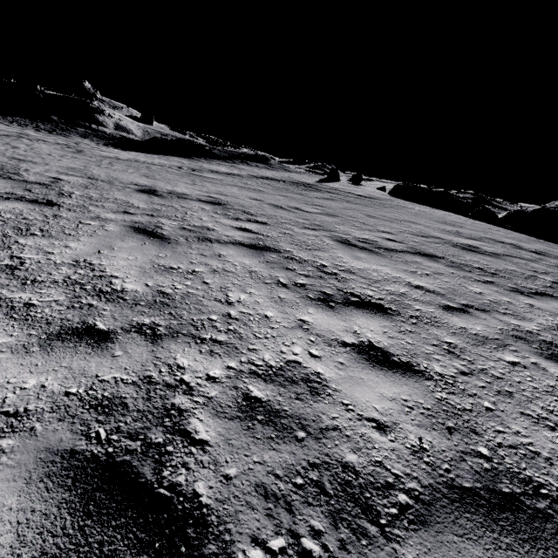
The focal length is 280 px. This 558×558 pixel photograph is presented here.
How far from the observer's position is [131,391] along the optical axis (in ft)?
5.37

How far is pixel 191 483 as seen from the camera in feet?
4.08

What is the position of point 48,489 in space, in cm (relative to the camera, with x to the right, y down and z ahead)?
(-94, 85, 113)

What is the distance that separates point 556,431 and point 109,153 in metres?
25.7

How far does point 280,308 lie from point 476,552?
2.09 meters

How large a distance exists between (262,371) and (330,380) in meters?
0.49

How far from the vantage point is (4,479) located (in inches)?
44.8

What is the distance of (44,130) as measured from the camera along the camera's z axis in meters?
33.3

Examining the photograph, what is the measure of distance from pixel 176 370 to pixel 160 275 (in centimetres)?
159

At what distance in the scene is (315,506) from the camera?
1.24m

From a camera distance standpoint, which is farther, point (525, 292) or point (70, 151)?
point (70, 151)

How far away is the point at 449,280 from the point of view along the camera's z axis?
496 cm

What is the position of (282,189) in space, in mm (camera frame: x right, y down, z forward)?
(174, -5100, 15922)

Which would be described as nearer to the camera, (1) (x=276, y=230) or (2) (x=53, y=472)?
(2) (x=53, y=472)

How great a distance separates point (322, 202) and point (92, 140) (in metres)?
34.2

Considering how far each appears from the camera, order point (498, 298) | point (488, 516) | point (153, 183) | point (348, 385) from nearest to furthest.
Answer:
1. point (488, 516)
2. point (348, 385)
3. point (498, 298)
4. point (153, 183)

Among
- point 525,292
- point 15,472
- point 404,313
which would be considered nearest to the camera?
point 15,472

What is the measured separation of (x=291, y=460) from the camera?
55.9 inches

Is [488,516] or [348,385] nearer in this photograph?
[488,516]

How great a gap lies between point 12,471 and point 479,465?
2310 mm

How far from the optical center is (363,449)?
5.08 feet

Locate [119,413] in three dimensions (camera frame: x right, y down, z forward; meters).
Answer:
(-0.85, 0.72, 1.50)

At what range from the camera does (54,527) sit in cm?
103
